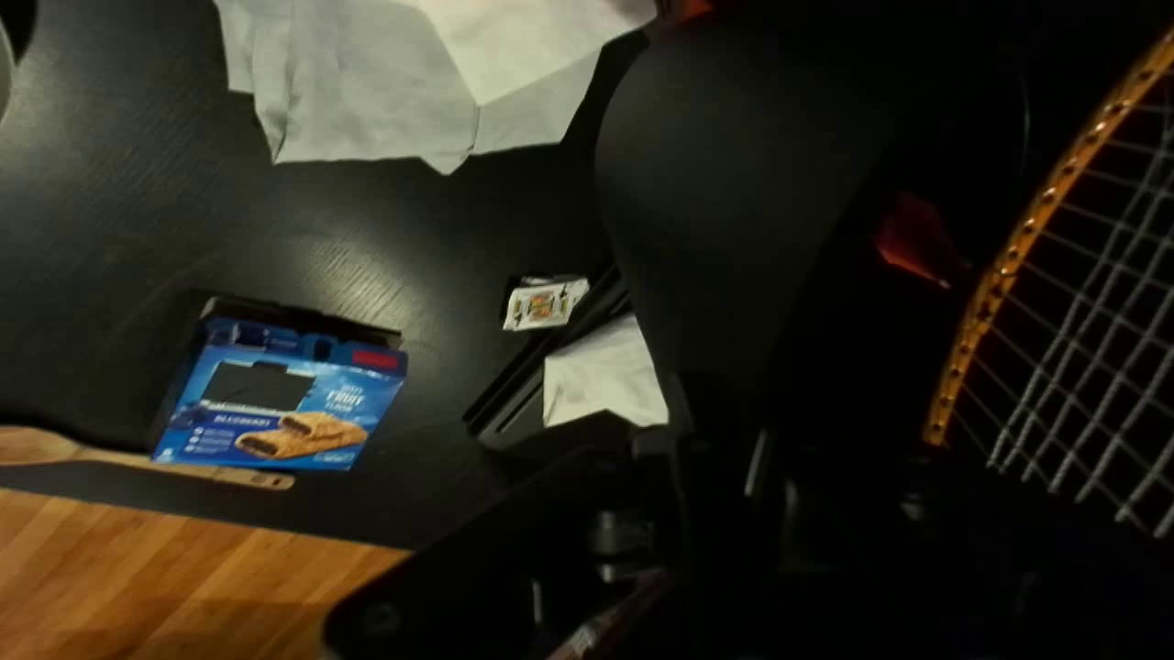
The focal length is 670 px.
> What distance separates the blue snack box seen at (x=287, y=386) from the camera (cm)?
It's roughly 63.9 cm from the lens.
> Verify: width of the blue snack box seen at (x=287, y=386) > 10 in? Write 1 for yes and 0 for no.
0
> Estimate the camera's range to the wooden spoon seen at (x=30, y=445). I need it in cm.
About 58.6 cm.
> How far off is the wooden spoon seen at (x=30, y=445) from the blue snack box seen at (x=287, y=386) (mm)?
About 212 mm, straight-line.
